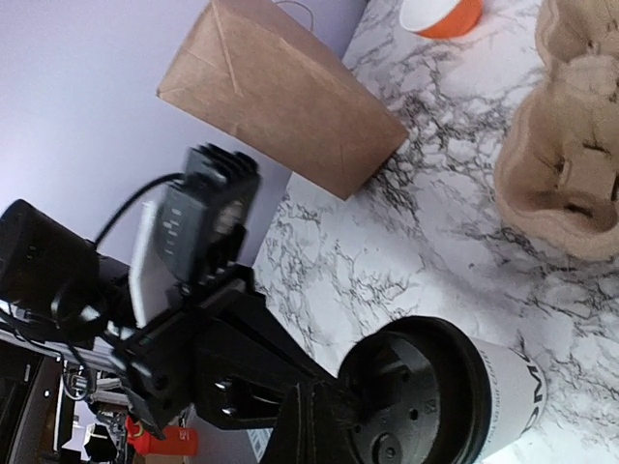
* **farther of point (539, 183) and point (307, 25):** point (307, 25)
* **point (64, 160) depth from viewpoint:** 53 centimetres
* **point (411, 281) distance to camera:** 30 centimetres
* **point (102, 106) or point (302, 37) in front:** point (302, 37)
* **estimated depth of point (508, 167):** 18 centimetres
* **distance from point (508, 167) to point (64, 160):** 69 centimetres
